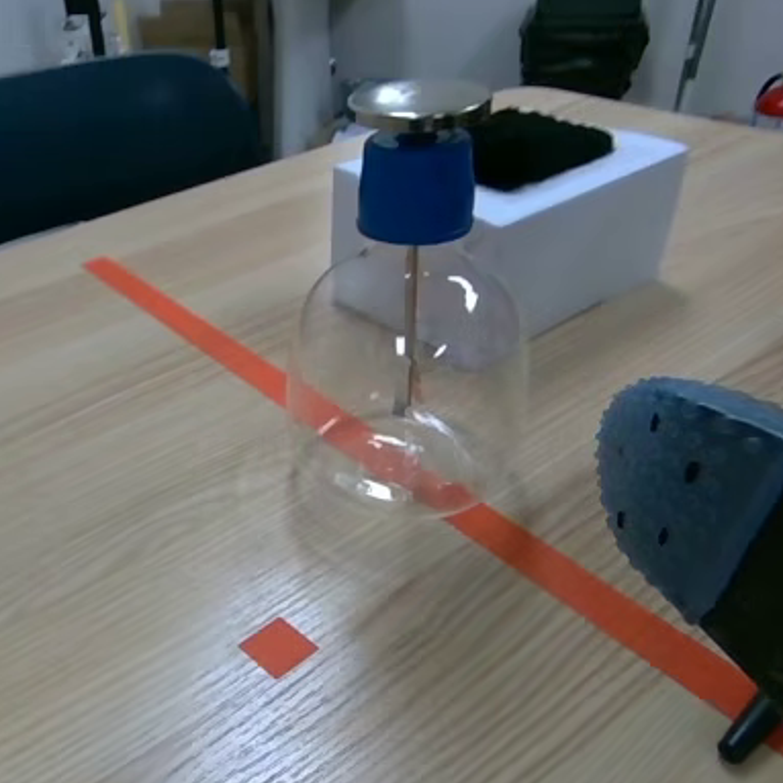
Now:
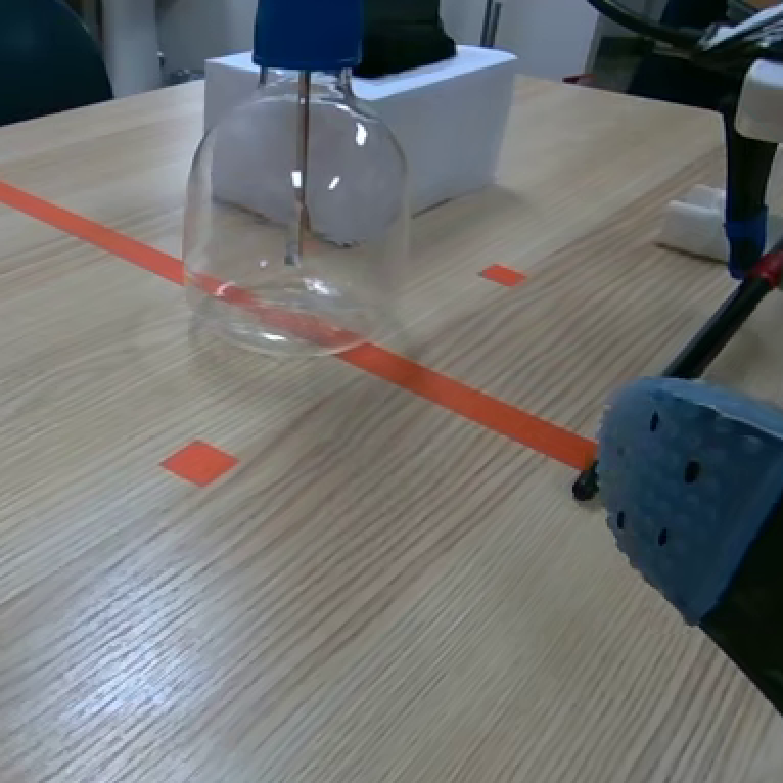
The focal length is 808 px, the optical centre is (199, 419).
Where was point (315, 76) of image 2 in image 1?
[424, 249]
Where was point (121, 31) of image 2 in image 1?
[292, 45]
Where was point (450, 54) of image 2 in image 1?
[606, 150]
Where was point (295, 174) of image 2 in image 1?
[396, 348]
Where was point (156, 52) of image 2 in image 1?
[327, 60]
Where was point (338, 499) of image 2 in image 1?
[416, 709]
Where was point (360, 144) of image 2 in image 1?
[470, 309]
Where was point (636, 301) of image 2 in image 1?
out of view
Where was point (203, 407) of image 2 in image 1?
[292, 575]
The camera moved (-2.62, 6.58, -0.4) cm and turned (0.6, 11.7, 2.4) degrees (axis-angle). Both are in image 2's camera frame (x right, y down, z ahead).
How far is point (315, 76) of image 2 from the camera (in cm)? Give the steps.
Match in image 1: (424, 249)
Lens distortion: small
Without the rotation = (424, 249) rotated by (-0.6, -11.7, -2.4) degrees = (246, 258)
Disparity in y = 258 - 76 = 182 px
Pixels from centre = 258 - 419 = -161 px
Depth = (focal length * move down - pixels from centre * move ahead) / disparity = (808 * 6.58 - (-161) * (-0.4)) / 182 = (5316.64 - 64.4) / 182 = 5252.24 / 182 = 28.9 cm
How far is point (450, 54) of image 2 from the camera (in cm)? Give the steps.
Match in image 1: (606, 150)
Lens distortion: small
Without the rotation = (606, 150) rotated by (-0.6, -11.7, -2.4) degrees = (405, 167)
Disparity in y = 167 - 54 = 113 px
Pixels from centre = 167 - 419 = -252 px
Depth = (focal length * move down - pixels from centre * move ahead) / disparity = (808 * 6.58 - (-252) * (-0.4)) / 113 = (5316.64 - 100.8) / 113 = 5215.84 / 113 = 46.2 cm
